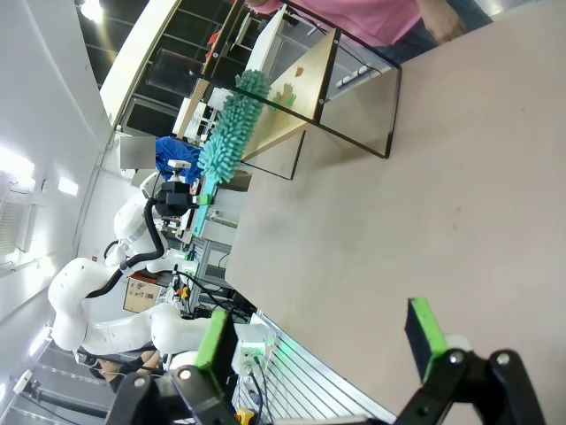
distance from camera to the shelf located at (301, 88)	2 feet
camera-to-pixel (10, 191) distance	7 feet
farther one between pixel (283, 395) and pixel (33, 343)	Pixel (33, 343)
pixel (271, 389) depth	3 feet
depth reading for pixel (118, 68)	14 feet
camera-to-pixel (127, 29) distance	13 feet
